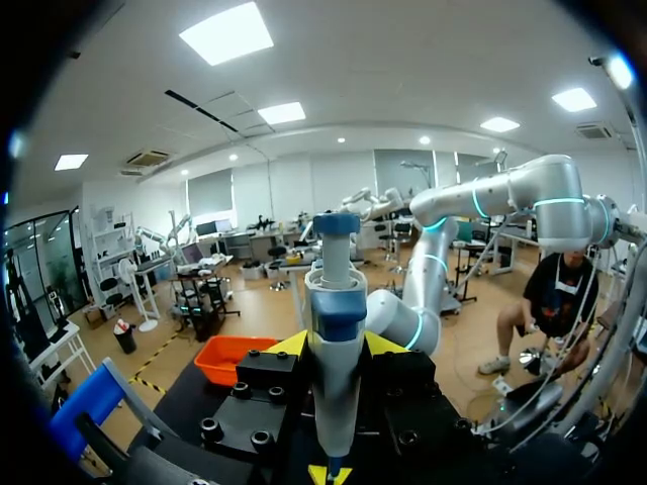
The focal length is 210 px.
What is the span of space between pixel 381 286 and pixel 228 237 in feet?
13.093

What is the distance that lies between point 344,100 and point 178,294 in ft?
12.074

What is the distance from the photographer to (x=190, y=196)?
4.882 m

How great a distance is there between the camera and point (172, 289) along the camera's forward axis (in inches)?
131.58

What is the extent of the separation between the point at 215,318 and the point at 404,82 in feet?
11.889

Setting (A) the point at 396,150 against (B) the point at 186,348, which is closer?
(B) the point at 186,348

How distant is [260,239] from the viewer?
153.78 inches

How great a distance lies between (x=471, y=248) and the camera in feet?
6.556

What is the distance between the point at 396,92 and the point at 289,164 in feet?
10.883

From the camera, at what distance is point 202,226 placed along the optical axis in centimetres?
498.0

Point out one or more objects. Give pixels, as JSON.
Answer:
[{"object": "pipette", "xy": [335, 322]}]

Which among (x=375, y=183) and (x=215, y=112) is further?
(x=375, y=183)

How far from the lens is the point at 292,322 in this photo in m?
2.229

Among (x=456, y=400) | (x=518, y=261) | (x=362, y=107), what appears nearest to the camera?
(x=456, y=400)

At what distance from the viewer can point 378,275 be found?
11.304 ft

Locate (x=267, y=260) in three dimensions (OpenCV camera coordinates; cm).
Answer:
(-128.6, 13.8, 400.1)

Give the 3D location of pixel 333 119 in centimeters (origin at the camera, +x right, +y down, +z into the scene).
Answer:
(-1.9, -216.0, 299.9)

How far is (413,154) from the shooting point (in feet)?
15.809
